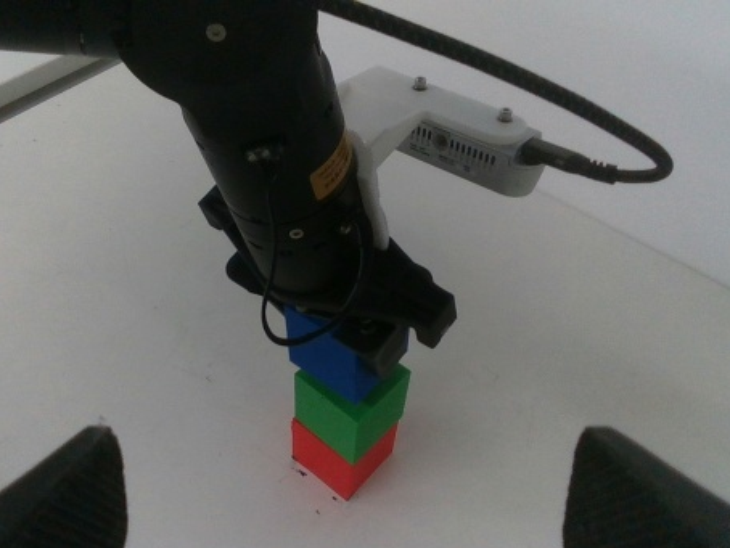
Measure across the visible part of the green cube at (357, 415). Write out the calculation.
Real span ≈ 6.4 cm
Endpoints: (300, 419), (402, 412)
Span in the image = √((402 − 300)² + (419 − 412)²) = 102 px
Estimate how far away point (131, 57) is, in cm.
20.7
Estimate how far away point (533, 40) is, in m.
0.60
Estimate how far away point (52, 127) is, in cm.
71.9
